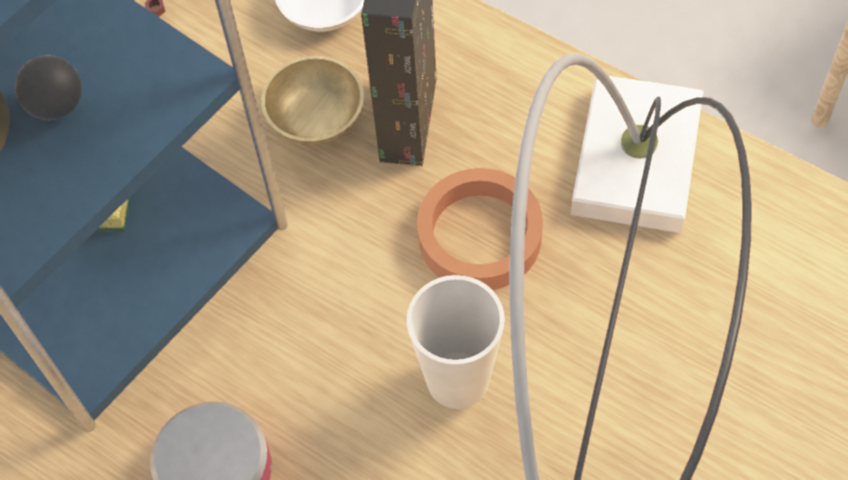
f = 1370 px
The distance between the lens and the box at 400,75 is 40.6 inches.
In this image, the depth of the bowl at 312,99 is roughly 46.3 inches.
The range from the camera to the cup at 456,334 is 40.7 inches.
